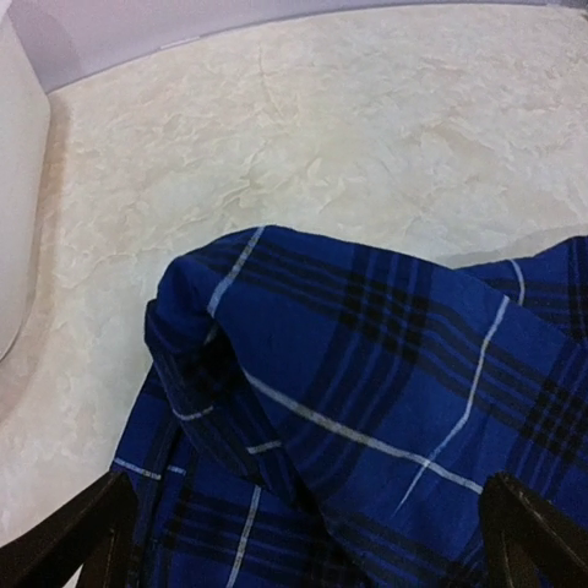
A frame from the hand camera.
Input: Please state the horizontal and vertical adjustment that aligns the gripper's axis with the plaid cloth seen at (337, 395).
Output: Go 1.3cm to the right and 2.8cm down.
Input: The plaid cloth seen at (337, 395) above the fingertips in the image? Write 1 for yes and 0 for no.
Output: 1.
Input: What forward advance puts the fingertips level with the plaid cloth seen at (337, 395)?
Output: 7.7cm more.
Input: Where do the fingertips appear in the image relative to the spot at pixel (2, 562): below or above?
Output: In the image, the fingertips are above the spot at pixel (2, 562).
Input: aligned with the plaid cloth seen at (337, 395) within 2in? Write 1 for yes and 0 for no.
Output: 1
